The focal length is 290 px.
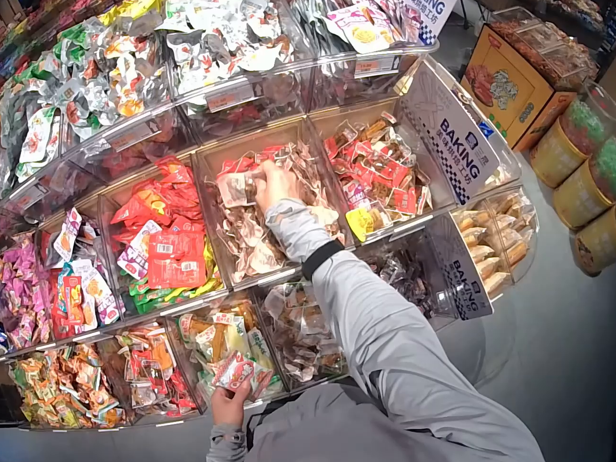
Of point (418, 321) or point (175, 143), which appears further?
point (175, 143)

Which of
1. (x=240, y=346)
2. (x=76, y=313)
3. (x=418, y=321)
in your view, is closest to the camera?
(x=418, y=321)

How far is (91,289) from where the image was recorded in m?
0.507

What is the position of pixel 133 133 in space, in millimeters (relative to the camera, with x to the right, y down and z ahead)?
(-292, -165, 410)

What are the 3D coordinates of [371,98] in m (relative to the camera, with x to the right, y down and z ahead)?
(0.148, -0.308, 0.623)

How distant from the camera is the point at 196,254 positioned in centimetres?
58.3

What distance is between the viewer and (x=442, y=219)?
2.135ft

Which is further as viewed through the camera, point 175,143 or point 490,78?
point 490,78

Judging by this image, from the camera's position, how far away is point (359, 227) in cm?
53.9

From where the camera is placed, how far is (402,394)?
0.780 feet

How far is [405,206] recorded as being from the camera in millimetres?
639

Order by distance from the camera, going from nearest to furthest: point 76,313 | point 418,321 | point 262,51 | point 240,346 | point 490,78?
point 418,321
point 262,51
point 76,313
point 240,346
point 490,78

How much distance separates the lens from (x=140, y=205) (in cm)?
55.8

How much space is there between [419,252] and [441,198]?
218 millimetres

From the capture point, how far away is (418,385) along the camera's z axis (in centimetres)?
23.0

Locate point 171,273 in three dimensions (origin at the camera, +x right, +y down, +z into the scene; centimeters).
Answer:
(-27.3, 8.4, 54.0)

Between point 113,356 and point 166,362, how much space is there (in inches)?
8.00

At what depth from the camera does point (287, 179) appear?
439 mm

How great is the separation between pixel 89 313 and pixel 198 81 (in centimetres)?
53.6

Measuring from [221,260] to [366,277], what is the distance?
297mm

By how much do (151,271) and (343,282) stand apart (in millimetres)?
398

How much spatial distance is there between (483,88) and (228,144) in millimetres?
2491

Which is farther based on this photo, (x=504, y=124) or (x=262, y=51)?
(x=504, y=124)
